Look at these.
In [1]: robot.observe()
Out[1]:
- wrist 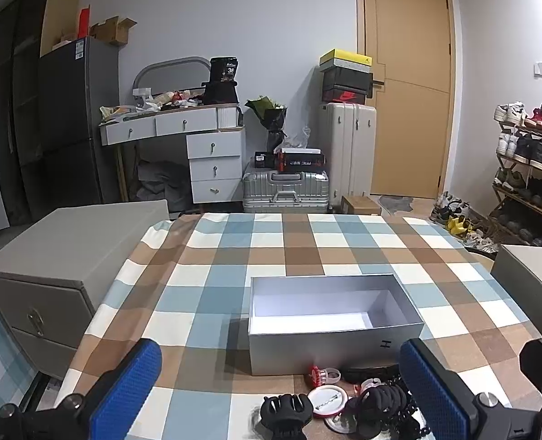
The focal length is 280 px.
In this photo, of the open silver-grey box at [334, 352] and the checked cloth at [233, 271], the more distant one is the checked cloth.
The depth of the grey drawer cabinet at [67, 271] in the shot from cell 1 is 1.2 feet.
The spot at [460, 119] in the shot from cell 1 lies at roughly 6.4 feet from the camera.
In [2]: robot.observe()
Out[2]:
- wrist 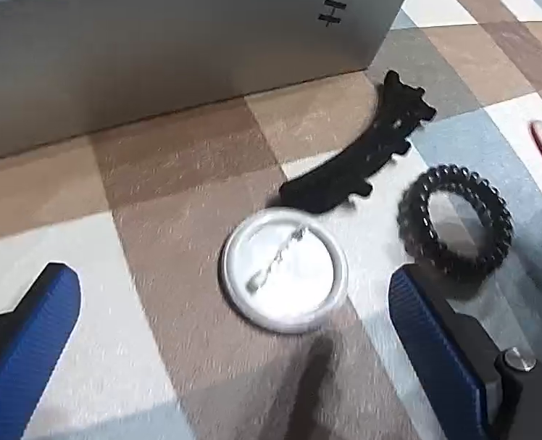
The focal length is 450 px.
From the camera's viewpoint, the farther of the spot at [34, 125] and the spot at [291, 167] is the spot at [291, 167].
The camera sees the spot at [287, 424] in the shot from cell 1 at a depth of 0.6 feet.
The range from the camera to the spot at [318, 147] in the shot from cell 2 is 0.6 feet.
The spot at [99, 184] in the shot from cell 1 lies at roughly 5.5 feet from the camera.
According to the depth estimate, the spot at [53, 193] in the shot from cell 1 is 5.5 feet from the camera.
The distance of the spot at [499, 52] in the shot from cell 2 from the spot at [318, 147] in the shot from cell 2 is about 0.6 feet.
